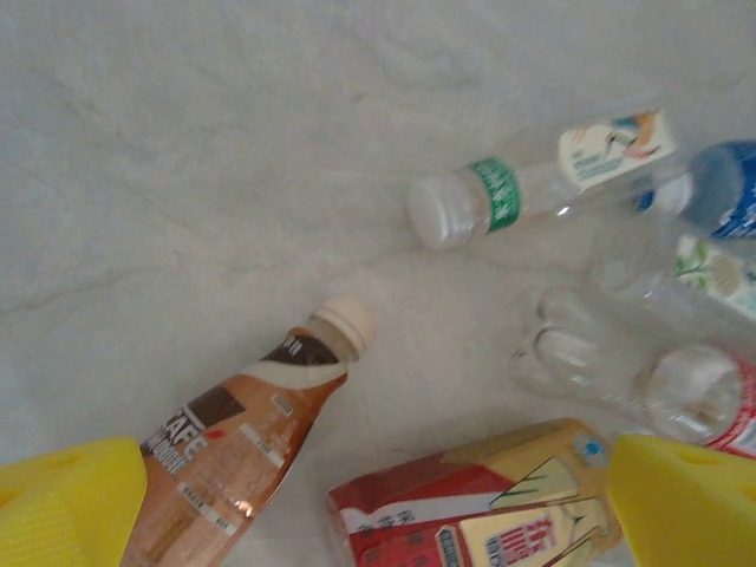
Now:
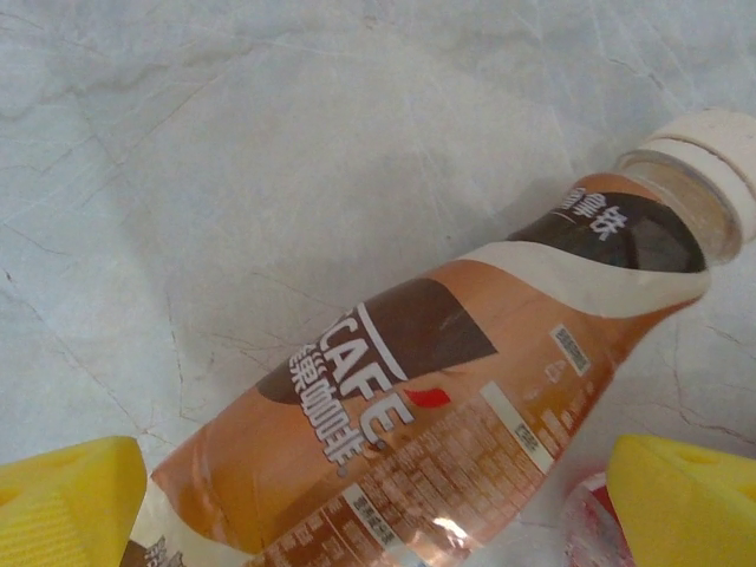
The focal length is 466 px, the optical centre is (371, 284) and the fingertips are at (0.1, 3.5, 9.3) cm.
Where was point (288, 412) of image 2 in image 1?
[149, 459]
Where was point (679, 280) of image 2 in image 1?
[327, 368]
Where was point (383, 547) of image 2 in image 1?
[198, 510]
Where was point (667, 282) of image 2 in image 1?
[322, 370]
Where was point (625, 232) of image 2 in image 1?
[302, 351]
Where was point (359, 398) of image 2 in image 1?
[182, 442]
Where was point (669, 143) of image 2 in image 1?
[321, 311]
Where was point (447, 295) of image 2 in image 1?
[224, 390]
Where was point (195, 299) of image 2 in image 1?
[78, 427]
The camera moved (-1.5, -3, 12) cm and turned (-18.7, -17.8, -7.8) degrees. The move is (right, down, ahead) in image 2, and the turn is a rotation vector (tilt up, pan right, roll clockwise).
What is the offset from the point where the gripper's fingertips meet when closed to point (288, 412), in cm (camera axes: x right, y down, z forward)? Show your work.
Match in image 1: (149, 459)
Lens distortion: small
Without the rotation = (149, 459) rotated by (18.7, 17.8, 7.8) degrees = (307, 273)
Shift in y = 273 − 412 = -139 px
Pixels from centre = 273 − 284 = -11 px
Depth = (focal length × move down − pixels from centre × move ahead) / shift = (466 × (-3) − (-11) × 12) / (-139) = (-1398 − (-132)) / (-139) = -1266 / (-139) = 9.1 cm
Right of the camera = (x − centre x) × depth / focal length = (288 − 371) × 9.1 / 466 = -1.6 cm
Down from the camera = (y − centre y) × depth / focal length = (412 − 284) × 9.1 / 466 = 2.5 cm
Offset = (right, down, depth) − fingertips = (-1.6, 2.5, 9.1) − (0.1, 3.5, 9.3) = (-1.7, -1.0, -0.2) cm
Between the fingers? yes
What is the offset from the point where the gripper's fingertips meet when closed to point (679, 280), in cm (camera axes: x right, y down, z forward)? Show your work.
Match in image 1: (327, 368)
Lens distortion: small
Without the rotation = (327, 368) rotated by (18.7, 17.8, 7.8) degrees = (474, 217)
Shift in x = 474 − 679 = -205 px
Pixels from centre = 474 − 371 = 103 px
Depth = (focal length × move right − pixels from centre × move ahead) / shift = (466 × (-1.5) − 103 × 12) / (-205) = (-699 − 1236) / (-205) = -1935 / (-205) = 9.4 cm
Right of the camera = (x − centre x) × depth / focal length = (679 − 371) × 9.4 / 466 = 6.2 cm
Down from the camera = (y − centre y) × depth / focal length = (280 − 284) × 9.4 / 466 = -0.1 cm
Offset = (right, down, depth) − fingertips = (6.2, -0.1, 9.4) − (0.1, 3.5, 9.3) = (6.1, -3.6, 0.1) cm
Between the fingers? no
